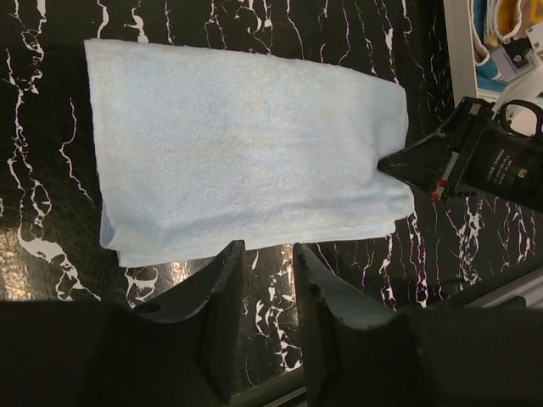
<question>If you want to line up with the towel near [223, 147], is it a left or a right move?</question>
<answer>left</answer>
<question>How far must you still advance to be level with the towel near [223, 147]? Write numbers in words.</question>
<answer>six inches</answer>
